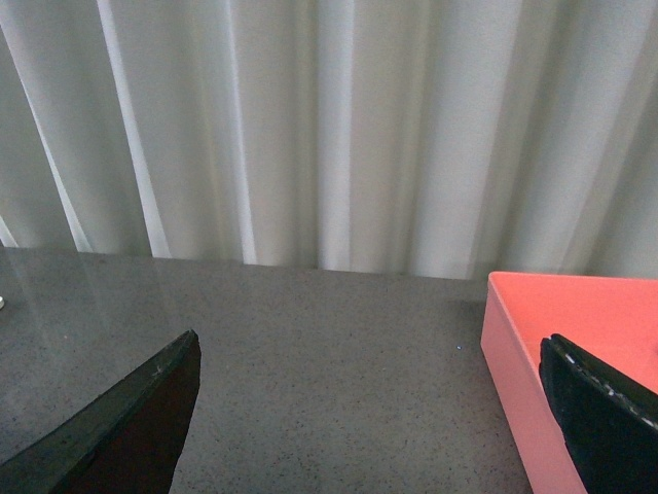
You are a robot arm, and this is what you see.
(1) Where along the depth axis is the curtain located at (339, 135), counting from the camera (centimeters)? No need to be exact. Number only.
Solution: 57
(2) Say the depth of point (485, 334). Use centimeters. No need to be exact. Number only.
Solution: 50
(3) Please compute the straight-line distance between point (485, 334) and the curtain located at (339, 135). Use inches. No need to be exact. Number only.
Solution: 13
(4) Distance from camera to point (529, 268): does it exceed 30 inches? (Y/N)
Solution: N.
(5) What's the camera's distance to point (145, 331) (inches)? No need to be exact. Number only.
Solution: 22
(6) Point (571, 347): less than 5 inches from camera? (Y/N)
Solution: Y.
